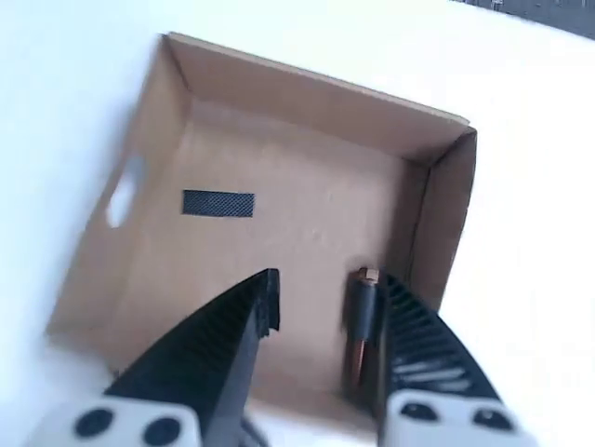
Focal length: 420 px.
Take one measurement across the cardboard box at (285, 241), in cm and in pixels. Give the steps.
Actual size ~ 20.2 cm
Edge pixels: (106, 187), (443, 289)
Size in pixels = sqrt((443 - 106)**2 + (289 - 187)**2) = 352 px
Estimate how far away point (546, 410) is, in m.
0.270
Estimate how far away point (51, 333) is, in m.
0.230
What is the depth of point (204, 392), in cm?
8.4
